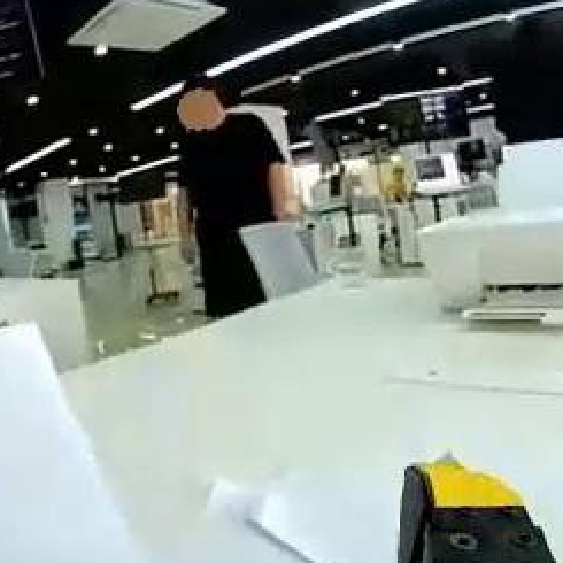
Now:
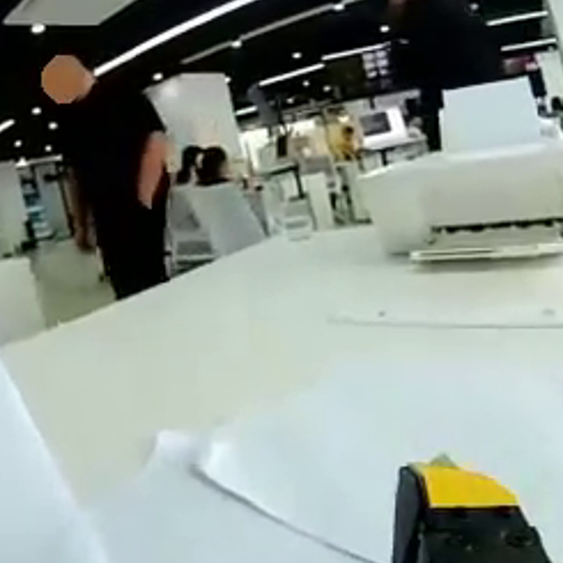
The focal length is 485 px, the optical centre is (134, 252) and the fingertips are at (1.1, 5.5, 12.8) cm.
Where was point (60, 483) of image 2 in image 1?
[118, 519]
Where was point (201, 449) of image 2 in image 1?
[256, 500]
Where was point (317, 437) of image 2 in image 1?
[368, 496]
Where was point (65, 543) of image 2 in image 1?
out of view
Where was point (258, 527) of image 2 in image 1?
out of view
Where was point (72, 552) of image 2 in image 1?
out of view
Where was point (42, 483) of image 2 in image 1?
[101, 518]
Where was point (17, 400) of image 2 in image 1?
[77, 434]
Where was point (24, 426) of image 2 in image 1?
[83, 460]
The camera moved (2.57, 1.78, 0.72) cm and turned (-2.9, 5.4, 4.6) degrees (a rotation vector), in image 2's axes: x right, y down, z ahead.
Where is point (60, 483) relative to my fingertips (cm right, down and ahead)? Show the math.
Same point in image 1: (118, 519)
Lens distortion: too large to triangulate
Depth by eye ≈ 30.8 cm
Right of the camera ≈ -5.2 cm
Down from the camera ≈ 16.2 cm
From the fingertips = (right, down, depth) − fingertips = (-5.2, 16.2, 30.8) − (1.1, 5.5, 12.8) = (-6.3, 10.7, 18.0) cm
Would closing now pinch that exact spot? no
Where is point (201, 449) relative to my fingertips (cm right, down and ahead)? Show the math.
Same point in image 1: (256, 500)
Lens distortion: too large to triangulate
Depth by eye ≈ 33.5 cm
Right of the camera ≈ 4.9 cm
Down from the camera ≈ 14.6 cm
From the fingertips = (right, down, depth) − fingertips = (4.9, 14.6, 33.5) − (1.1, 5.5, 12.8) = (3.8, 9.1, 20.7) cm
Would closing now pinch that exact spot? no
